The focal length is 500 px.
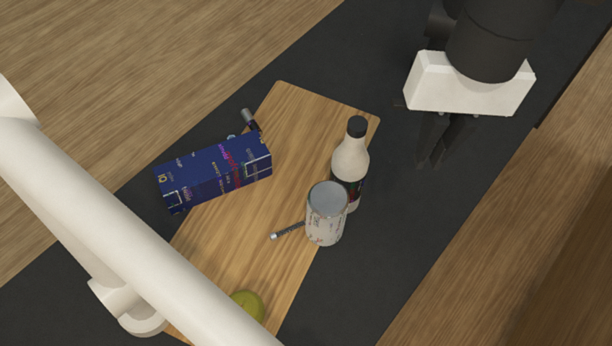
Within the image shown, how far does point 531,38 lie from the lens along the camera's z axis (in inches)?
14.46

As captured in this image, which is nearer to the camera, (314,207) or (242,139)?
(314,207)

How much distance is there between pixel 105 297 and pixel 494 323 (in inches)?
45.39

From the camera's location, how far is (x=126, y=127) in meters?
1.74

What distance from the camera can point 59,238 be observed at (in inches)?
22.53

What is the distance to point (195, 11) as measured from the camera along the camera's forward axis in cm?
205.7

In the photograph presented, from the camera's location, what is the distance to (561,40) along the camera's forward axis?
1145 mm

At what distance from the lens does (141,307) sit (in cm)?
70.7

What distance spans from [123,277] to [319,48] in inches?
31.13

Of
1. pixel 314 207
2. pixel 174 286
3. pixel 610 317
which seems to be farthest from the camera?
pixel 610 317

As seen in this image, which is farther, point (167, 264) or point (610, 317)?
point (610, 317)

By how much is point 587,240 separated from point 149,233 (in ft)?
4.10

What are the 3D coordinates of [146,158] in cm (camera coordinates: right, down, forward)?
(-54.1, -4.8, 167.6)

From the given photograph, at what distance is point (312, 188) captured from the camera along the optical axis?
78.0cm

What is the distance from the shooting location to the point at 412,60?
1057 millimetres

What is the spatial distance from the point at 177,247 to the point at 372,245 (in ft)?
1.10

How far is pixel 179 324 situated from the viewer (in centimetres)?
42.2

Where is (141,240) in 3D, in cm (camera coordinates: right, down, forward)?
(-14.4, 5.9, 43.4)

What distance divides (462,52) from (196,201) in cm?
60.1

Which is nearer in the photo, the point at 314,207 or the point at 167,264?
the point at 167,264

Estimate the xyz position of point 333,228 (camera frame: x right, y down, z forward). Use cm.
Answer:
(4.3, 8.9, 79.5)

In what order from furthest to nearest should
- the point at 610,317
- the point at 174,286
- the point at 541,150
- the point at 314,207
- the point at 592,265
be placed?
the point at 541,150
the point at 592,265
the point at 610,317
the point at 314,207
the point at 174,286

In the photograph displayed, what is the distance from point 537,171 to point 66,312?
1.50 m
